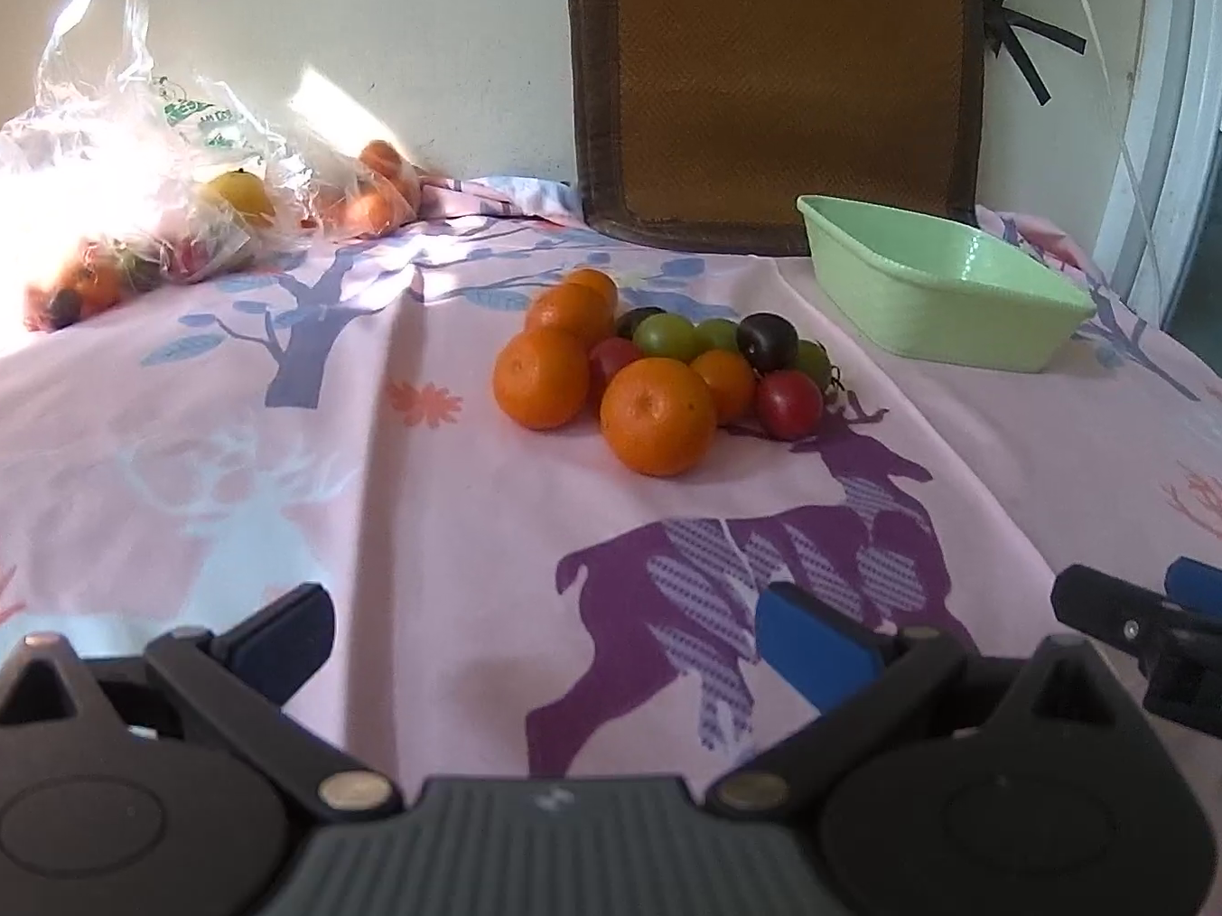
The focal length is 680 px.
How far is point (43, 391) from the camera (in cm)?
26.2
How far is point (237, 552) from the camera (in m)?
0.196
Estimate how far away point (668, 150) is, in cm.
51.7
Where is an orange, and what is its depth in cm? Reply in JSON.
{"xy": [660, 421], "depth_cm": 22.7}
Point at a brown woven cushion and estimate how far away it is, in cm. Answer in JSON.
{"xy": [775, 38], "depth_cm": 46.3}
